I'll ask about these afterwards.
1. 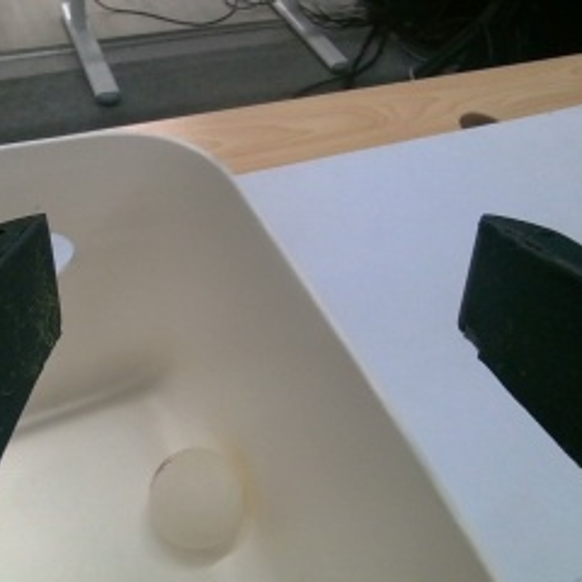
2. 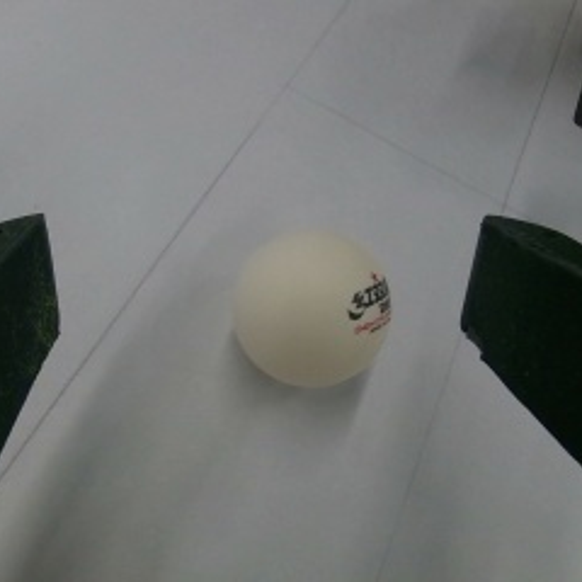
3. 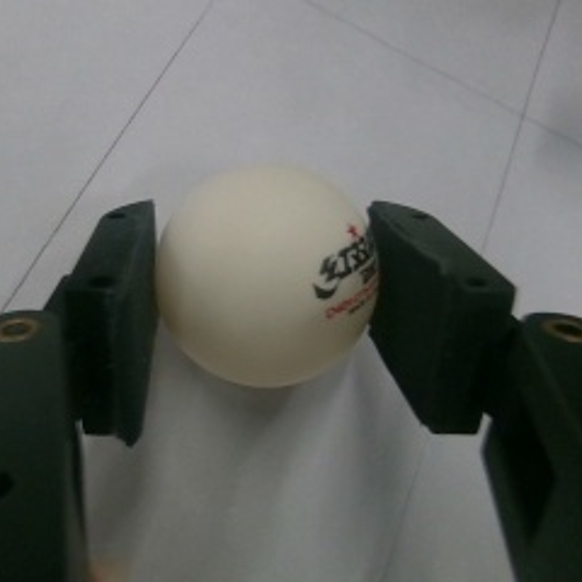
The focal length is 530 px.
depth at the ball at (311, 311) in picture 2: 11.8 cm.
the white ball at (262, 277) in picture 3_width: 3.4 cm.
